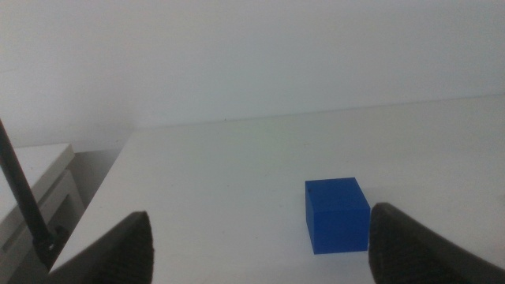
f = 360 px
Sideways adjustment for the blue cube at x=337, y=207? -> 2.9 in right
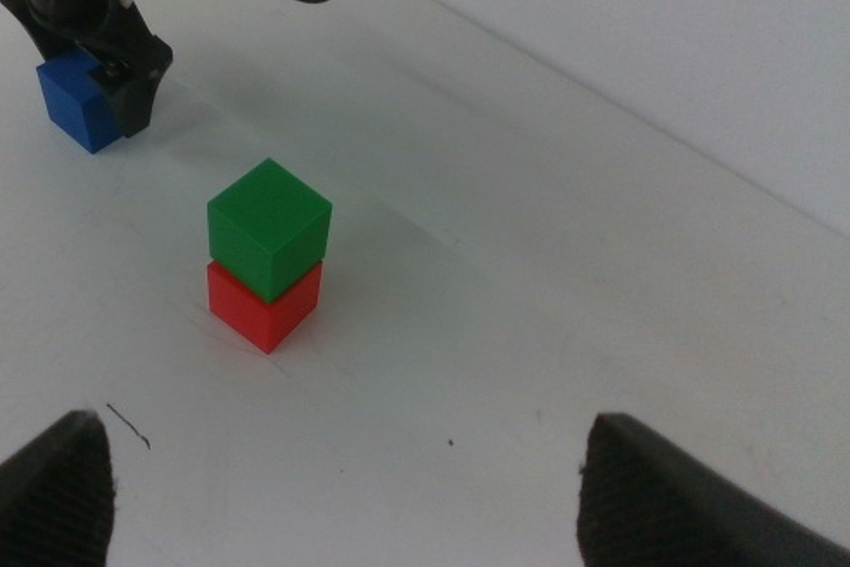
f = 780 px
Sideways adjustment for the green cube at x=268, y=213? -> 1.2 in left
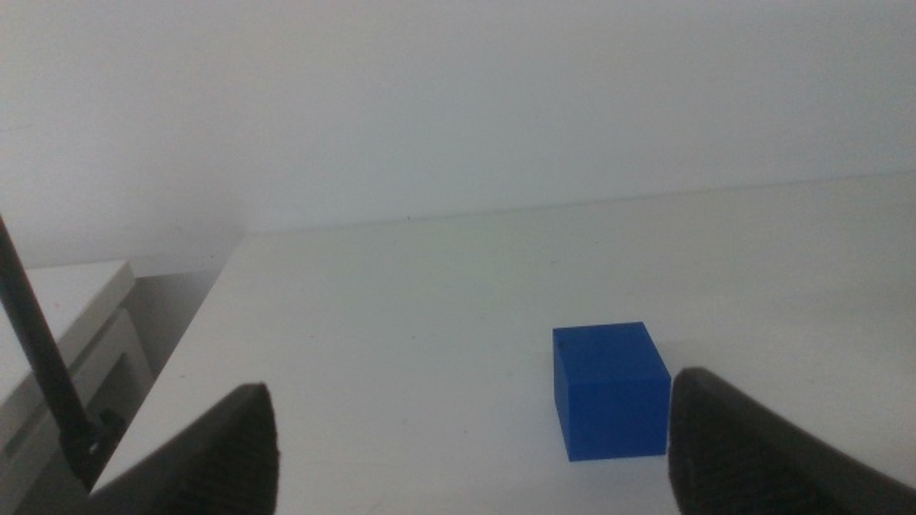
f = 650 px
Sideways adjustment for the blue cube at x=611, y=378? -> 2.9 in right
